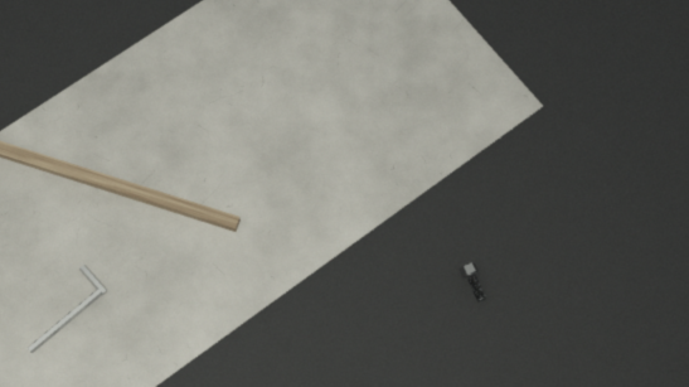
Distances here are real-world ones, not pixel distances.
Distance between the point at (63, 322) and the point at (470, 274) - 324 millimeters
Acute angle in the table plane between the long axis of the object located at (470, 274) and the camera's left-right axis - 68 degrees
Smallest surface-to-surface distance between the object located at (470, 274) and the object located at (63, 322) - 281 millimeters
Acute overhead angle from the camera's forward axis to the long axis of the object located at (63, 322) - 43 degrees
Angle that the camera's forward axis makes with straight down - 20 degrees
